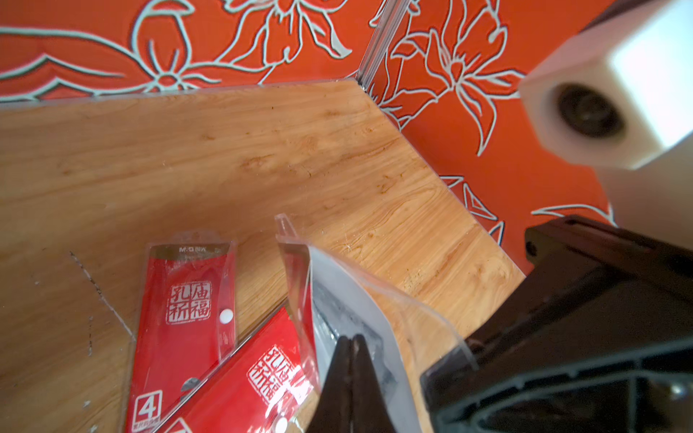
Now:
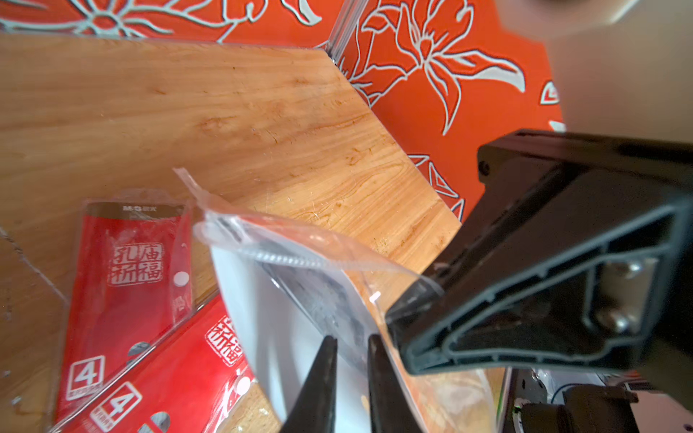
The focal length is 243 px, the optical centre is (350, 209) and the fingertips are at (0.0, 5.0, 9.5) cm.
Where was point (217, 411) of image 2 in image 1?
out of view
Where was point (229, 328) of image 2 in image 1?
[268, 367]
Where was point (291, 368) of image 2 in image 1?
out of view
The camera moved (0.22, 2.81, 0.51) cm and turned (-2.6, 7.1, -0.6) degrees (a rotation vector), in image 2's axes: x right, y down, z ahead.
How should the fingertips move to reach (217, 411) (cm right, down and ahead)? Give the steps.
Match in image 1: out of view, so can't triangulate
Estimated depth ≈ 19.7 cm
Right of the camera ≈ -10.8 cm
Down from the camera ≈ 15.4 cm
Offset = (right, down, depth) - fingertips = (-10.8, 15.4, 19.7) - (0.0, 5.0, 9.5) = (-10.8, 10.4, 10.2) cm
If I closed now, would that point be between the fingertips? no
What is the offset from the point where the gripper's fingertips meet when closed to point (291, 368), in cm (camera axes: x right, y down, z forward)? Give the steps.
Match in image 1: out of view, so can't triangulate
Estimated depth ≈ 10.6 cm
Right of the camera ≈ -2.6 cm
Down from the camera ≈ 6.5 cm
Offset = (right, down, depth) - fingertips = (-2.6, 6.5, 10.6) - (0.0, 5.0, 9.5) = (-2.6, 1.5, 1.1) cm
If I closed now, would that point be between the fingertips? maybe
